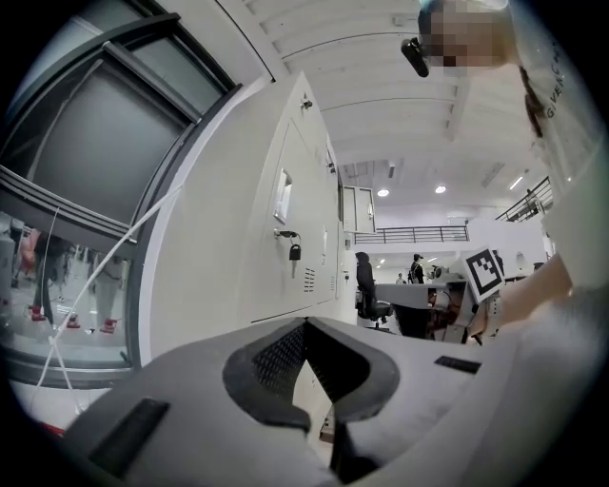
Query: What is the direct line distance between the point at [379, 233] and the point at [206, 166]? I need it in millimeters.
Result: 7287 mm
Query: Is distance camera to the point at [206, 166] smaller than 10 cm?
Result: no
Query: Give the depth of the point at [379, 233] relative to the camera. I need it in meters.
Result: 6.520 m
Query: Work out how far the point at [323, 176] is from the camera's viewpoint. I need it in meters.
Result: 0.557 m
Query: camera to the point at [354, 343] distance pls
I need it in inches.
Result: 2.6 in
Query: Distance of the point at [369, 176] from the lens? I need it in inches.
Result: 195.8 in
